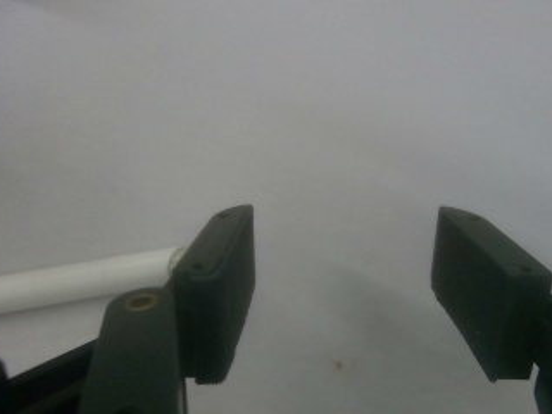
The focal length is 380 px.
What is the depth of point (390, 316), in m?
0.129
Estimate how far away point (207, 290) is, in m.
0.067
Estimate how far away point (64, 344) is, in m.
0.123
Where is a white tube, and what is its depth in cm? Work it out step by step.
Position in the image: (14, 292)
Edges: (62, 265), (68, 301)
Size in the image = √((68 − 62)² + (301 − 265)²) = 36 px
Real size ≈ 1.2 cm
Depth = focal length × real size ÷ size in the image = 380 × 1.2 ÷ 36 = 12.7 cm
